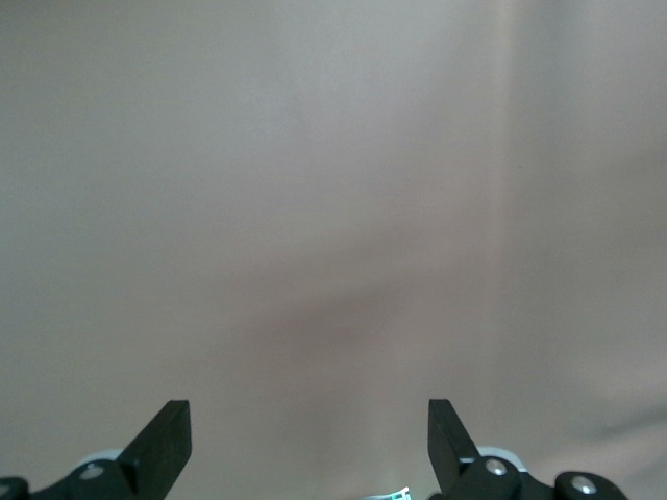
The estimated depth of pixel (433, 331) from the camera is 0.611 m.
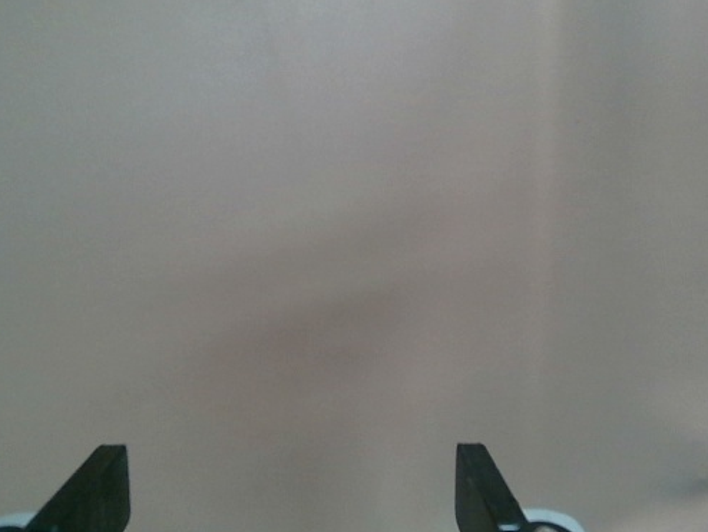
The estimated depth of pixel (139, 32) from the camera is 0.494 m.
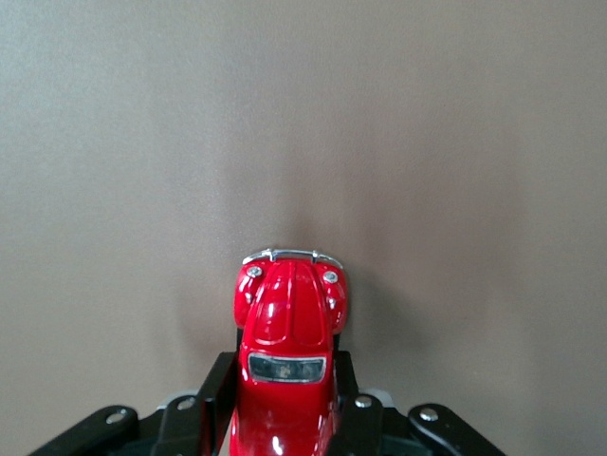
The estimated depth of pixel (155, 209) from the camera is 0.159 m.
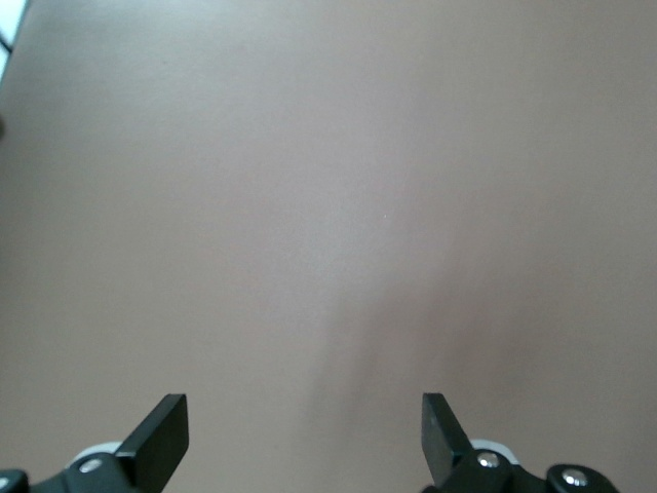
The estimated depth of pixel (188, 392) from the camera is 0.329 m.
